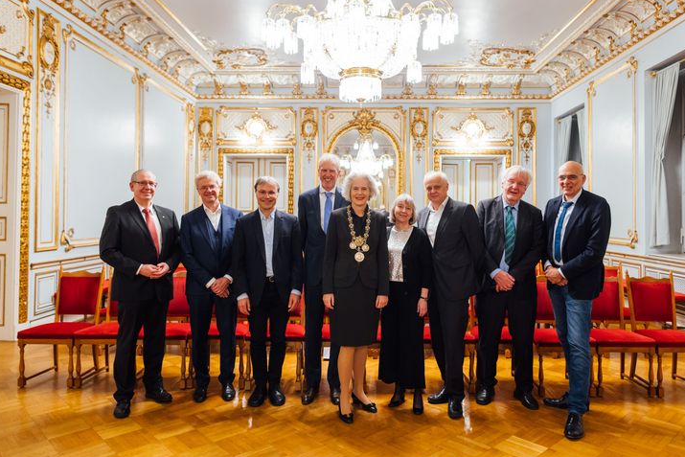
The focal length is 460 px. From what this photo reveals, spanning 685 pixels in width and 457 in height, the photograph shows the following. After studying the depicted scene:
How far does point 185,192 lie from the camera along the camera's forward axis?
8.33m

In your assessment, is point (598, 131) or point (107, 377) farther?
point (598, 131)

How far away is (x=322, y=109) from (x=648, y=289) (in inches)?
246

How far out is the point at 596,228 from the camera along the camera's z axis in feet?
8.95

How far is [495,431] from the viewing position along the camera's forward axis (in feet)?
8.86

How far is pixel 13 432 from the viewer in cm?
267

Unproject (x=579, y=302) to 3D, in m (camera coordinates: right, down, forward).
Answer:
(1.44, 0.45, 2.78)

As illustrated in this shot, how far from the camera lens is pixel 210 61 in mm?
7721

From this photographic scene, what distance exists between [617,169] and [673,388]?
369cm

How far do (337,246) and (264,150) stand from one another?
6.23 metres

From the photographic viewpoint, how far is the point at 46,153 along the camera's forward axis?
4.85 meters

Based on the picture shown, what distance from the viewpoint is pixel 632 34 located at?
5827 millimetres

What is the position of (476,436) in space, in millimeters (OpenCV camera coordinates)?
(778, 1205, 2642)

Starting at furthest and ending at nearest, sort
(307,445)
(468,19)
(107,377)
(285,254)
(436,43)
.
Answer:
(468,19) > (436,43) > (107,377) > (285,254) > (307,445)

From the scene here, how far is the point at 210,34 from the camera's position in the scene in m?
6.77

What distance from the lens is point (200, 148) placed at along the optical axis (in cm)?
864

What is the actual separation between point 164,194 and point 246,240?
197 inches

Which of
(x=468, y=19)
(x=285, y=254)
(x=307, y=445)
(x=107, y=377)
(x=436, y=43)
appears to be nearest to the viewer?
(x=307, y=445)

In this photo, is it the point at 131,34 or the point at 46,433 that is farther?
the point at 131,34

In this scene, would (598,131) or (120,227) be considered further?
(598,131)

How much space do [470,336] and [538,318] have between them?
37.2 inches

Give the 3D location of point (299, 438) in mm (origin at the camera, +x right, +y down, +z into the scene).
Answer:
(-247, 1203, 2620)

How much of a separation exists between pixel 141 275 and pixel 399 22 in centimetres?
302
